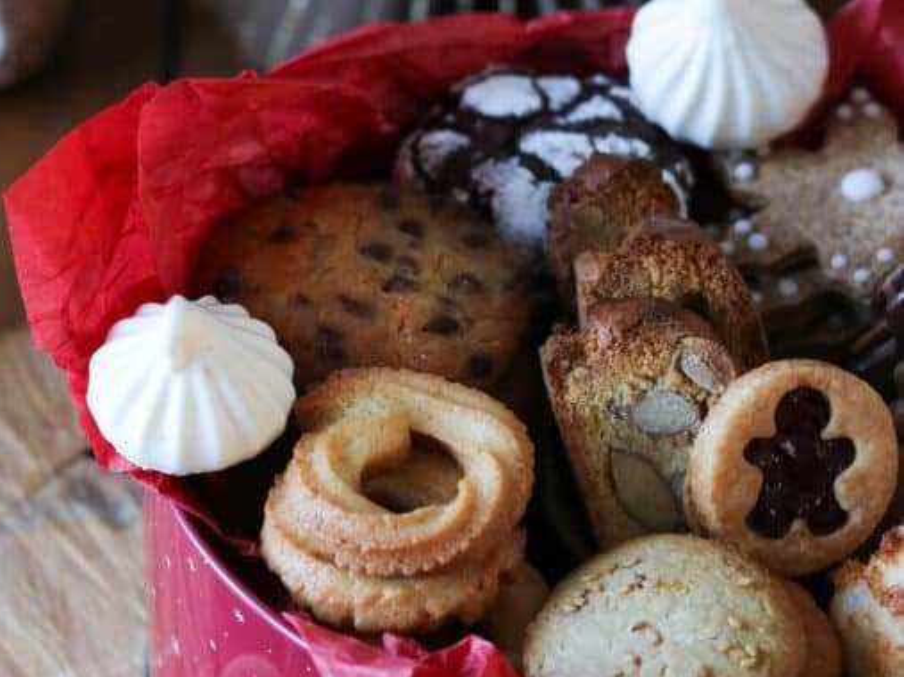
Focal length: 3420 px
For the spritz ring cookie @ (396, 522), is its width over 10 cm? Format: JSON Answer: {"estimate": false}
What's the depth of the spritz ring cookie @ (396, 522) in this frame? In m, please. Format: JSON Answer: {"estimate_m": 0.633}
